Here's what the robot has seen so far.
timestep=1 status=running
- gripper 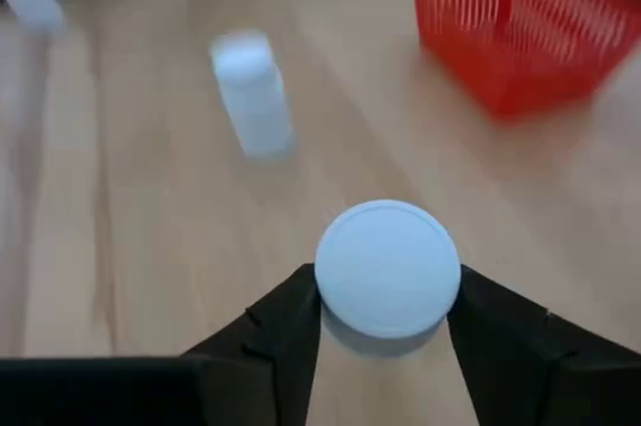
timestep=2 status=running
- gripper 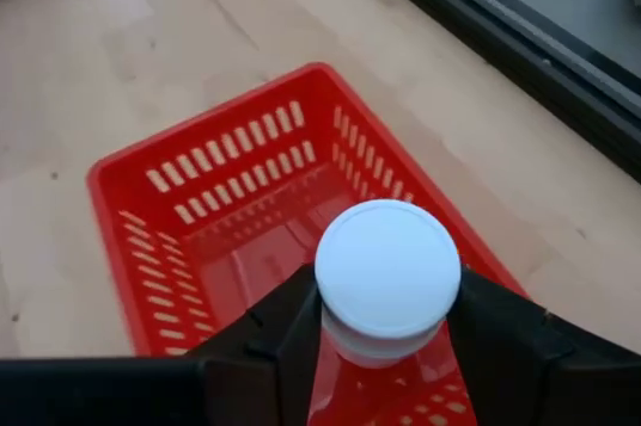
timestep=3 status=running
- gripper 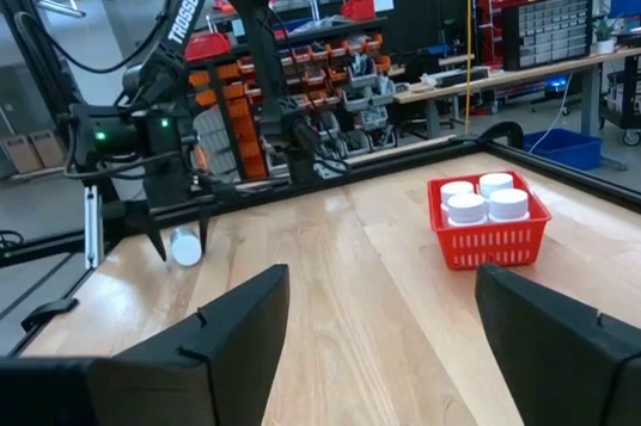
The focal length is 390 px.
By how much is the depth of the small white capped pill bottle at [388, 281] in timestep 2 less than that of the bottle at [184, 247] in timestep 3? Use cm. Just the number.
46.5

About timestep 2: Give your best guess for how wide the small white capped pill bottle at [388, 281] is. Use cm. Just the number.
3.4

